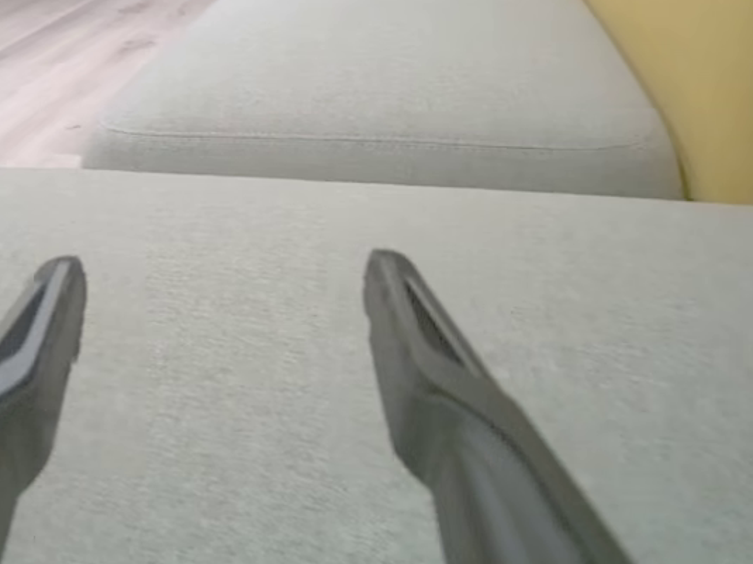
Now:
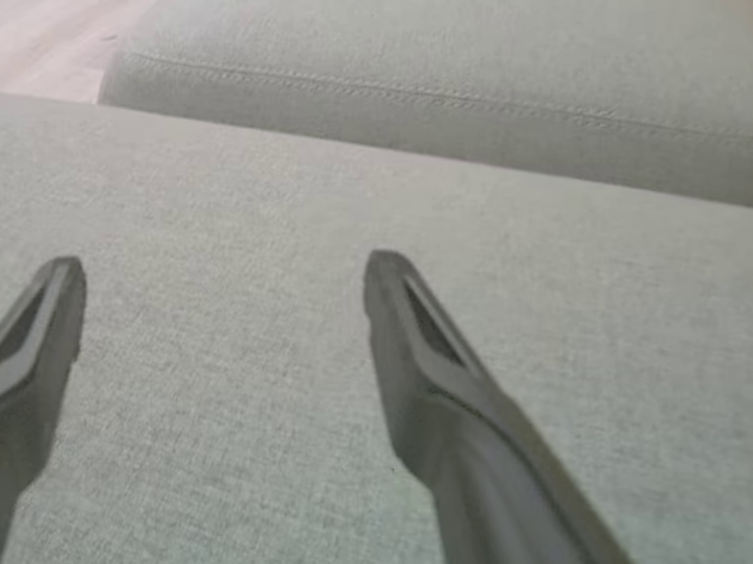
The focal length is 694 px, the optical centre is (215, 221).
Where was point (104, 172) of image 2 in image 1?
[101, 210]
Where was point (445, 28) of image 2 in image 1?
[359, 88]
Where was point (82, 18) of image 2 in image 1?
[46, 112]
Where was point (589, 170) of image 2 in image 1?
[482, 187]
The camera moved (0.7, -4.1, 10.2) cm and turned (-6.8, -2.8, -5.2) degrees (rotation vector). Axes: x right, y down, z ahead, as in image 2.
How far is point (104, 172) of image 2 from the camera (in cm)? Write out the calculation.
Match in image 1: (101, 210)
Lens distortion: small
Without the rotation = (101, 210) rotated by (6.8, 2.8, 5.2) degrees = (140, 119)
Shift in y = 119 - 172 = -53 px
Pixels from centre = 119 - 221 = -102 px
Depth = (focal length × move down - pixels from centre × move ahead) / shift = (694 × (-4.1) - (-102) × 10.2) / (-53) = (-2845.4 - (-1040.4)) / (-53) = -1805 / (-53) = 34.1 cm
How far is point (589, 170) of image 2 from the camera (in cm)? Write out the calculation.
Match in image 1: (482, 187)
Lens distortion: small
Without the rotation = (482, 187) rotated by (6.8, 2.8, 5.2) degrees = (531, 129)
Shift in x = 531 - 589 = -58 px
Pixels from centre = 531 - 215 = 316 px
Depth = (focal length × move right - pixels from centre × move ahead) / shift = (694 × 0.7 - 316 × 10.2) / (-58) = (485.8 - 3223.2) / (-58) = -2737.4 / (-58) = 47.2 cm
